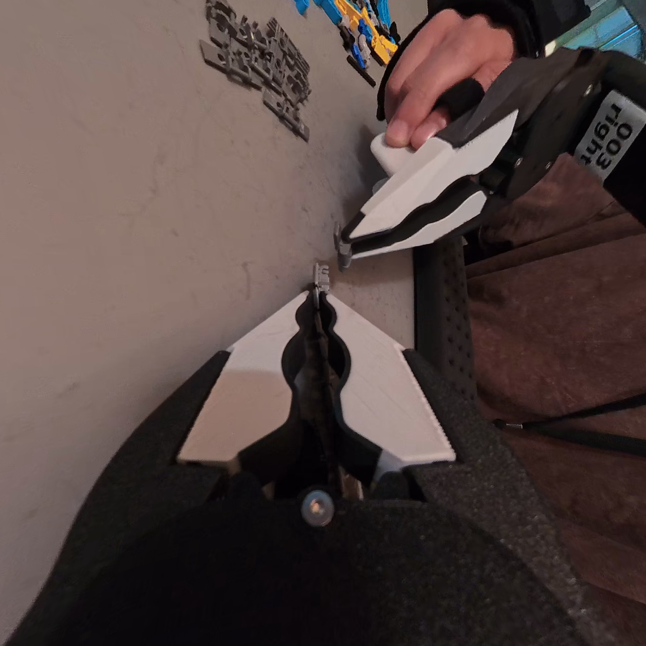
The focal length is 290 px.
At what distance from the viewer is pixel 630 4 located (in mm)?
4220

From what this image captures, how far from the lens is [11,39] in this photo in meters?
0.098

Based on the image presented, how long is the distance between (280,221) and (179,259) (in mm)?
70

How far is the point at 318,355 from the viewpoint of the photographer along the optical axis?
0.566ft

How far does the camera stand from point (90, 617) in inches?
1.57

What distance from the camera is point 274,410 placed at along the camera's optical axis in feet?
0.244

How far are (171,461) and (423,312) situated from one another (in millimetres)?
246

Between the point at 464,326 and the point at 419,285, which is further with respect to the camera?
the point at 464,326

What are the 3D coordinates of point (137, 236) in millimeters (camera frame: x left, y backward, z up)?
(74, -114, 35)

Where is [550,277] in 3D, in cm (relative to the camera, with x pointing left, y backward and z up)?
(-27.1, -34.5, 5.5)

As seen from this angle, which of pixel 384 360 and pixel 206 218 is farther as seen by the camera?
pixel 206 218

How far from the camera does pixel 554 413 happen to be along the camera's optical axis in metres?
0.311

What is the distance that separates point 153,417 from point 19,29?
0.145 m

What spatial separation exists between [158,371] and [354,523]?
9.3cm

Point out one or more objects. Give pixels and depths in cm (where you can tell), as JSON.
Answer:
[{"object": "single grey track link", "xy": [342, 251], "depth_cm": 15.4}, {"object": "grey track chain", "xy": [321, 275]}]

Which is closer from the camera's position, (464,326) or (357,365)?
(357,365)

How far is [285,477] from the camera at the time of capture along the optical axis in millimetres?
139

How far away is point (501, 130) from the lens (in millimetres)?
146
